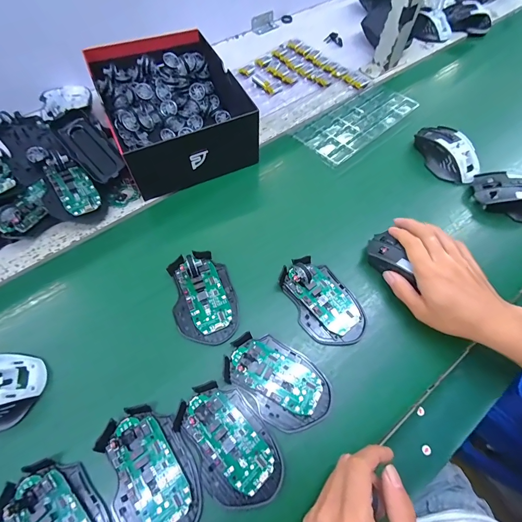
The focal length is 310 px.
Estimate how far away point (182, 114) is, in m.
0.442
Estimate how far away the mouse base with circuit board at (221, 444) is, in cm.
29.8
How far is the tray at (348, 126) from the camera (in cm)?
53.1
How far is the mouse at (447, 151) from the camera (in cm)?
48.5
